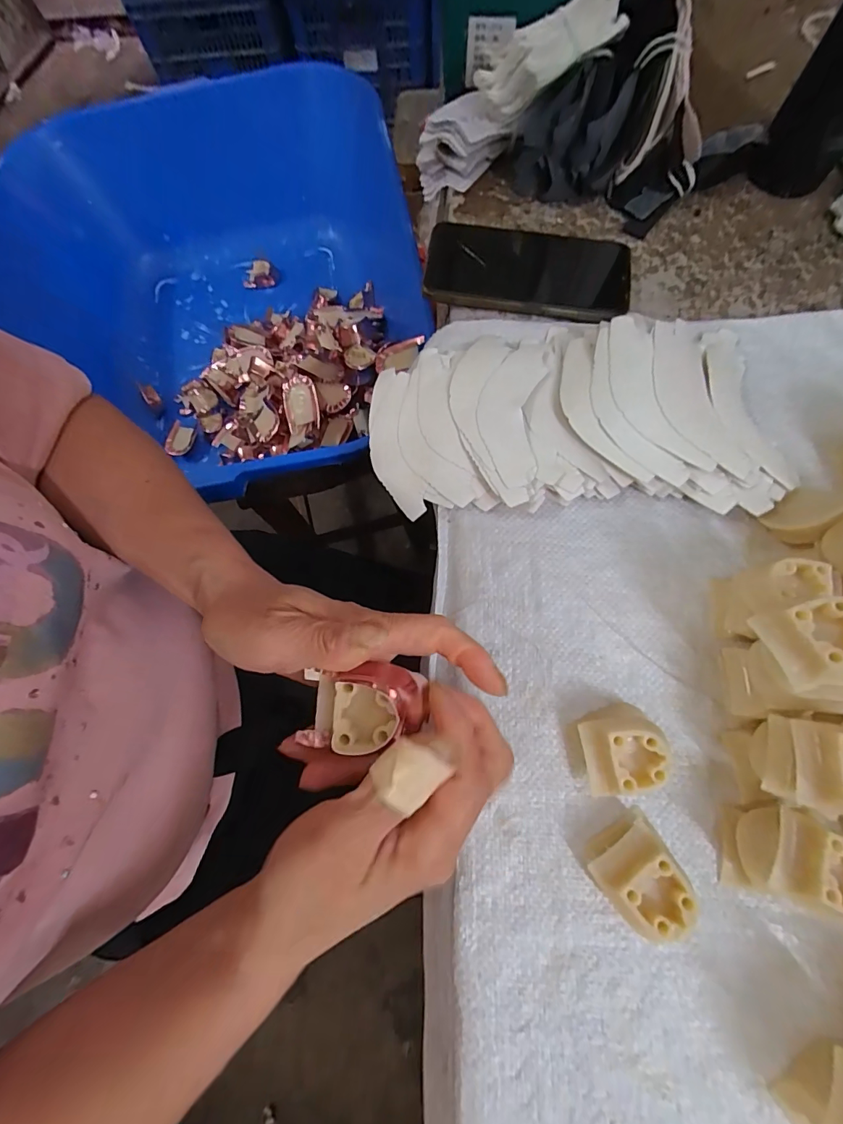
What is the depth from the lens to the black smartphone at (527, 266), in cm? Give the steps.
Opposite edges: (427, 260), (630, 286)
Actual size across the line of sight ≈ 16.7 cm
Size in pixels = √((630 - 427)² + (286 - 260)²) = 205 px
Focal length ≈ 430 px
Distance from the camera = focal length × actual size / size in pixels = 430 × 16.7 / 205 = 35.0 cm
